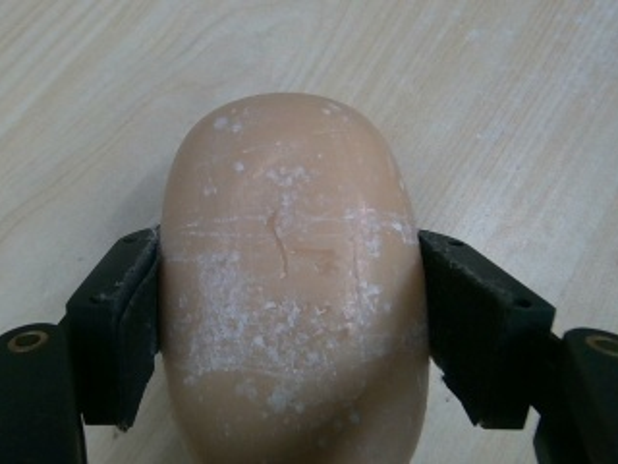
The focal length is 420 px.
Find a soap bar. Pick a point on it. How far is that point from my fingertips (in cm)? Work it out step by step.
Where the fingertips would meet: pixel (289, 256), depth ≈ 11.2 cm
Soap bar: pixel (294, 323), depth ≈ 7.2 cm
Forward = object depth - fingertip depth = 7.2 - 11.2 = -4.0 cm
Right of the fingertips ≈ -0.3 cm
Down from the fingertips ≈ 0.9 cm
Distance = sqrt(forward^2 + right^2 + down^2) = sqrt((-4.0)^2 + (-0.3)^2 + 0.9^2) = 4.1 cm
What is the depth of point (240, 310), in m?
0.07
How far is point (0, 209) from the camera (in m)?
0.14
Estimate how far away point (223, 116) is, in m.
0.09
